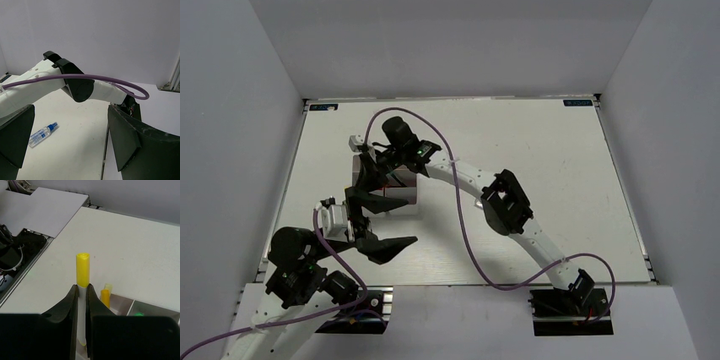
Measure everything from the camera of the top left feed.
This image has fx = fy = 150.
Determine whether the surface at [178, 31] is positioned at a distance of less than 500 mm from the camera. No.
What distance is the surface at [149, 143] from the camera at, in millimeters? ~67 mm.
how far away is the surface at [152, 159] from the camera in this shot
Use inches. ~2.5 in.
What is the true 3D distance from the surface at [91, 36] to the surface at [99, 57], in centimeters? ~12.1 cm.
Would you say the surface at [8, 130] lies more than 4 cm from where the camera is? Yes.
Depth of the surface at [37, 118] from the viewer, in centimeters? ~61.8 cm.
